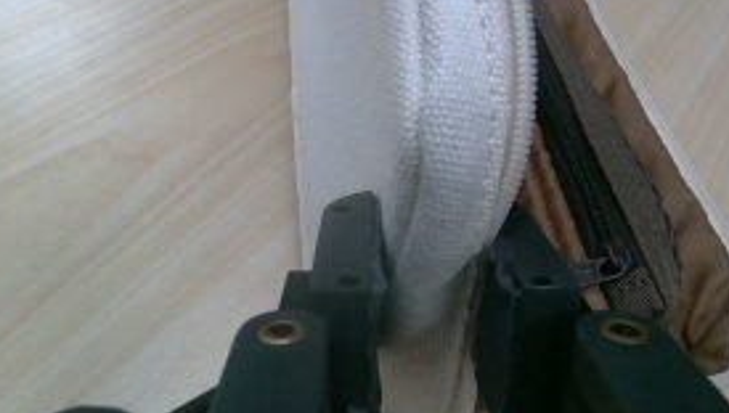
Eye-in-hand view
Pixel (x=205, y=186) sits 194 mm from the camera.
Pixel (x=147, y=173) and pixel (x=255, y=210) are 39 mm apart.
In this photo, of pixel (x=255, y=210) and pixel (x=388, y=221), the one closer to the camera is pixel (x=388, y=221).
